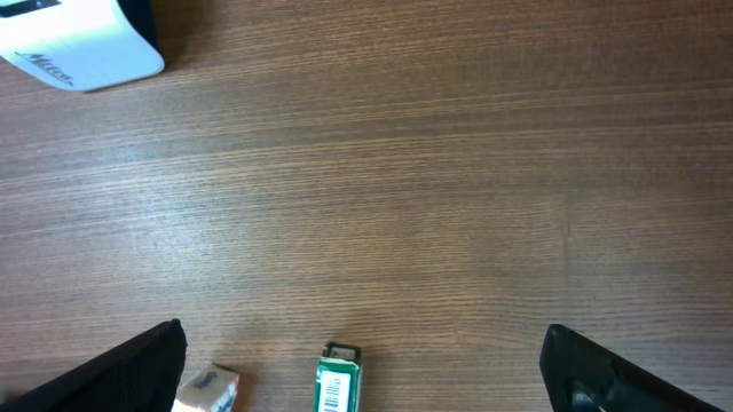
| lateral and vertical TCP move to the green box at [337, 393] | left by 2 cm, then down by 13 cm |
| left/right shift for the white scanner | left by 18 cm |
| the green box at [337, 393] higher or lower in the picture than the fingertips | lower |
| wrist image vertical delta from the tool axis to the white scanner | up by 7 cm |
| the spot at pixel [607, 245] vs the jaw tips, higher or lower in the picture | higher |
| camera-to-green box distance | 23 cm |
